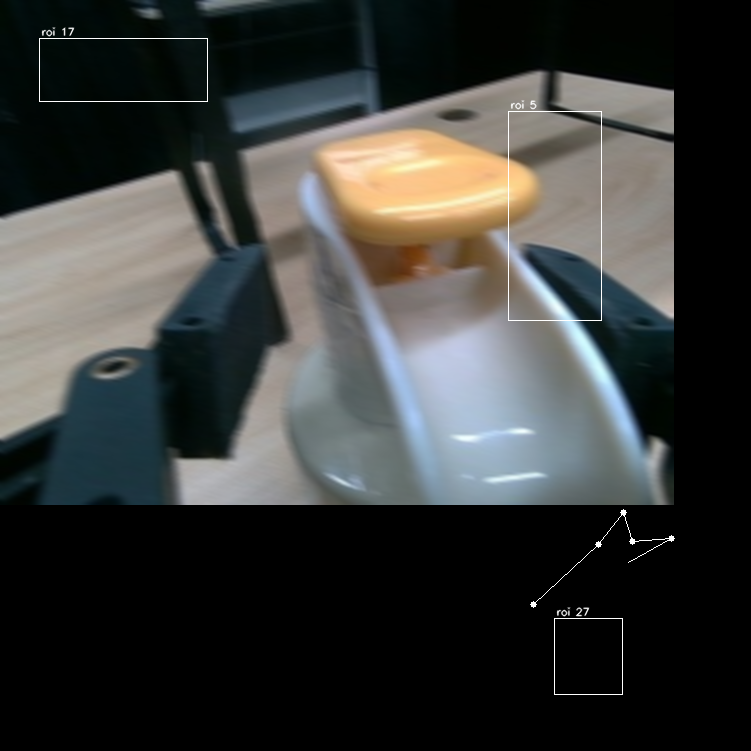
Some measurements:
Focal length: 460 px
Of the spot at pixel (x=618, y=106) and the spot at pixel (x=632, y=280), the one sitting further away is the spot at pixel (x=618, y=106).
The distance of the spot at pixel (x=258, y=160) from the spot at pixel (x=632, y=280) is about 0.403m.
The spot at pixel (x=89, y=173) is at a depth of 1.969m.
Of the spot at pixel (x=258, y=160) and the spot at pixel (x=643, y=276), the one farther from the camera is the spot at pixel (x=258, y=160).
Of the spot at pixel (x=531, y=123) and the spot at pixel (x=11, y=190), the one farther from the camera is the spot at pixel (x=11, y=190).
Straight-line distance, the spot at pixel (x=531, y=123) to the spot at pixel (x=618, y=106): 0.120m.
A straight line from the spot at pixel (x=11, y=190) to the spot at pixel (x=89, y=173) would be 0.685m long.
